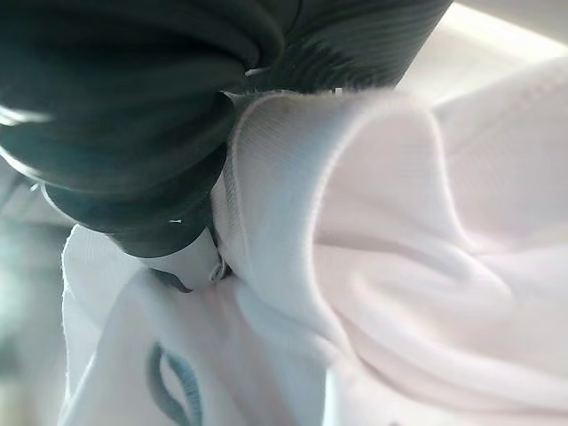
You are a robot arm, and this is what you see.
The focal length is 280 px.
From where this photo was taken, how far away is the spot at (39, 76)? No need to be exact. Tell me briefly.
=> The spot at (39, 76) lies at roughly 4 centimeters from the camera.
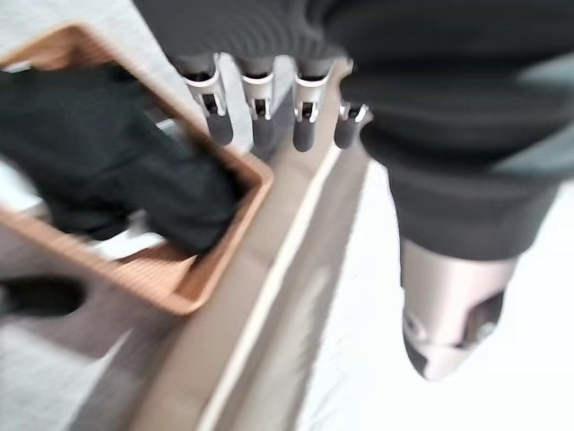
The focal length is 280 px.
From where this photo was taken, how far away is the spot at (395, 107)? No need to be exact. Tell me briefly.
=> The spot at (395, 107) lies at roughly 6 centimeters from the camera.
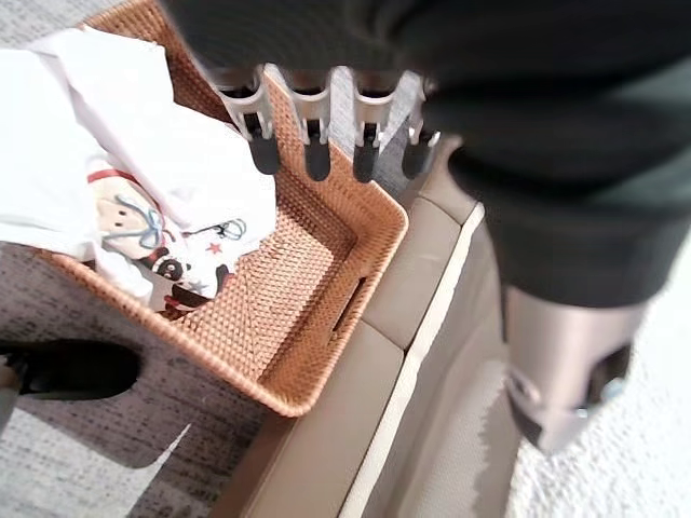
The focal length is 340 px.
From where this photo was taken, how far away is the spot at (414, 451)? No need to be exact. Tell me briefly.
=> The spot at (414, 451) lies at roughly 36 centimeters from the camera.
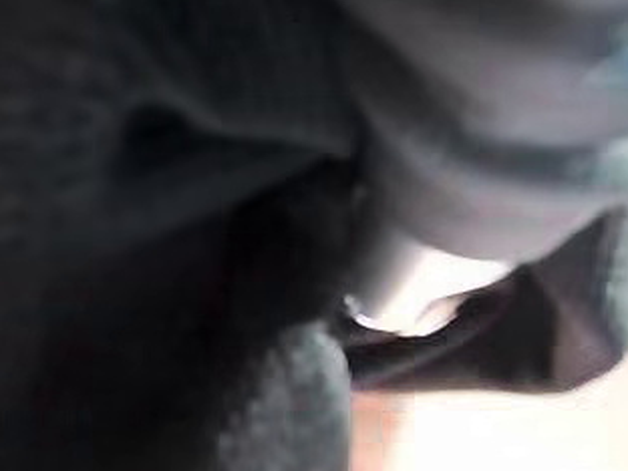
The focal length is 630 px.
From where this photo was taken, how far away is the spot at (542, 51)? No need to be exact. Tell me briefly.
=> The spot at (542, 51) lies at roughly 8 centimeters from the camera.
